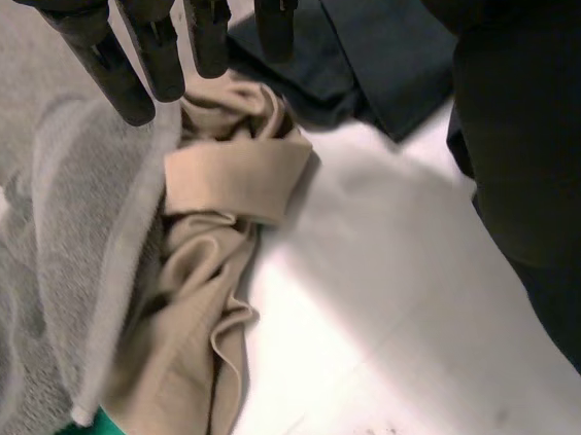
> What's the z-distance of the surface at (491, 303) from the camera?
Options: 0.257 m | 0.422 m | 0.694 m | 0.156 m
0.156 m
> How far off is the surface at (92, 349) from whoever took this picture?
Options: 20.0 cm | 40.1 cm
20.0 cm
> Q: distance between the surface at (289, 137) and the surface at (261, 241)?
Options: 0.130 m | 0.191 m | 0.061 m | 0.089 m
0.089 m
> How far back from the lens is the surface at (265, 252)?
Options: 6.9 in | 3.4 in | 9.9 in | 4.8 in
9.9 in
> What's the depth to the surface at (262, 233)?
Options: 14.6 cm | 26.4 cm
26.4 cm
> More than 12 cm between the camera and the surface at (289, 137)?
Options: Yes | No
Yes
